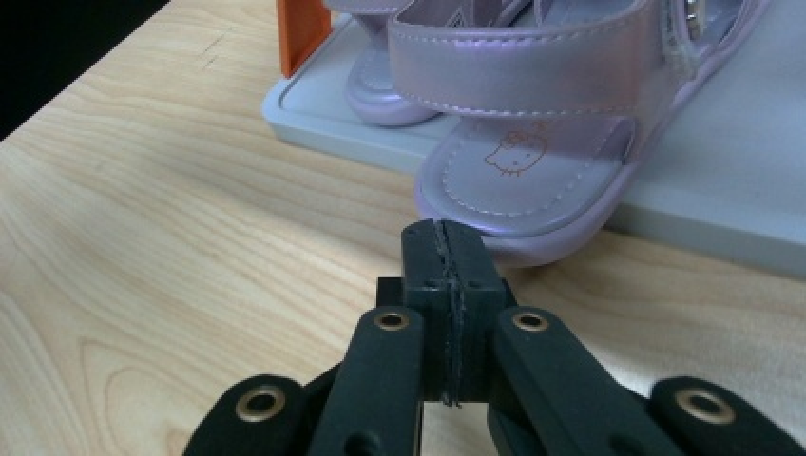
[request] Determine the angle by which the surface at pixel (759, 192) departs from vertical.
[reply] 89°
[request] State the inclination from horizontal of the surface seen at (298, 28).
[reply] 86°
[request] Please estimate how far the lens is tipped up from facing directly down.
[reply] 40°
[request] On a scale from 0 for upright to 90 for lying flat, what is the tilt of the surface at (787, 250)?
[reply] 15°
